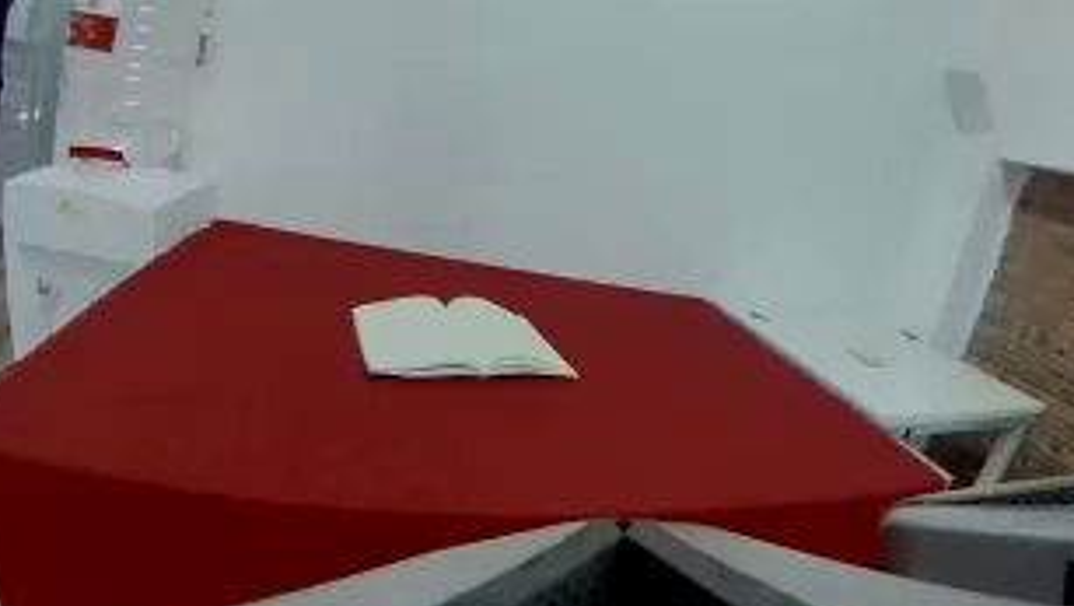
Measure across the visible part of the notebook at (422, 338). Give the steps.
Actual size ≈ 28.1 cm
Opposite edges: (355, 338), (543, 338)
Apparent size = 543 - 355 = 188 px
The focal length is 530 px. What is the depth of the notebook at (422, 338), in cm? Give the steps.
Depth = focal length * actual size / apparent size = 530 * 28.1 / 188 = 79.2 cm
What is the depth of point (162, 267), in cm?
68.7
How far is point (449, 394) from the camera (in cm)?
62.8
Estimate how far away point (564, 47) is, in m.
1.112
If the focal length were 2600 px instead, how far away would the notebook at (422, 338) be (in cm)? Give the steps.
Depth = focal length * actual size / apparent size = 2600 * 28.1 / 188 = 388.6 cm
